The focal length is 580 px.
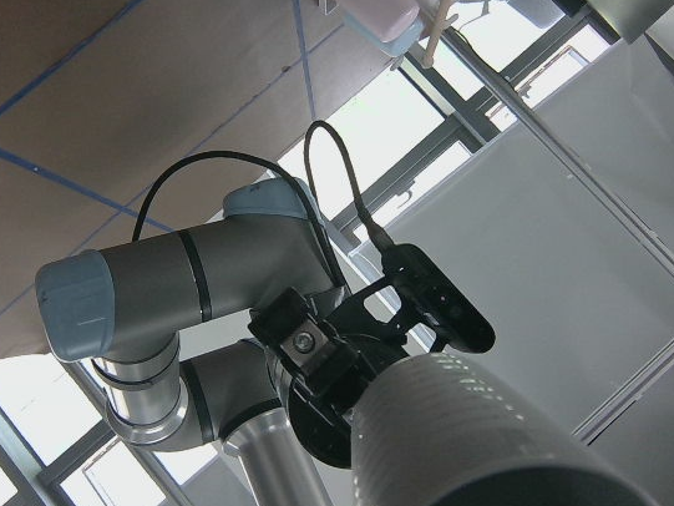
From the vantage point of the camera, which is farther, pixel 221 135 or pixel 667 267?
pixel 667 267

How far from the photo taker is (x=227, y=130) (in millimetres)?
991

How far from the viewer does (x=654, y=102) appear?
2772 mm

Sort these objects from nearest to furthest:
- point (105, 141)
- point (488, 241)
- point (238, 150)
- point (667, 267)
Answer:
point (105, 141), point (238, 150), point (667, 267), point (488, 241)

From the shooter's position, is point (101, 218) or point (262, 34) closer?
point (262, 34)

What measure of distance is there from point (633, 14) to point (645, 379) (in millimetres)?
756

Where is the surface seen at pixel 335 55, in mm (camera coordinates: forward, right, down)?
(1076, -3, -370)

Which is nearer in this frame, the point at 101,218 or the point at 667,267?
the point at 101,218

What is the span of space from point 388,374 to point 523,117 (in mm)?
1267

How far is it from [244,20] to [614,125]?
2501mm

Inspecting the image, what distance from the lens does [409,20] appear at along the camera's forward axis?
67.6cm

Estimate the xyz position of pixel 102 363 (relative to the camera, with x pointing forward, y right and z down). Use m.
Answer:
(0.483, -0.197, 0.093)

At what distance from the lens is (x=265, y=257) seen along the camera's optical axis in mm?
489

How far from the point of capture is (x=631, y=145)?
276.0cm

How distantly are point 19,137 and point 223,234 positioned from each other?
11.52 inches

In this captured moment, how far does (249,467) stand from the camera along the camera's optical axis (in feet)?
2.081

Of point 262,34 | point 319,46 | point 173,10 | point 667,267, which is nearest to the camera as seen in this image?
point 173,10

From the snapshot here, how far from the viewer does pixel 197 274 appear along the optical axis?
0.456m

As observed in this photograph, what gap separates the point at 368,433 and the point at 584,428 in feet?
4.119

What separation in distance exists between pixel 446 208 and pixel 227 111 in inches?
71.56

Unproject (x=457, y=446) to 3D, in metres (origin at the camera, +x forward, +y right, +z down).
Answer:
(0.140, 0.029, 0.046)

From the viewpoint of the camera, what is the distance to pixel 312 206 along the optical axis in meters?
0.522

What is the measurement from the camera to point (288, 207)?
0.512m
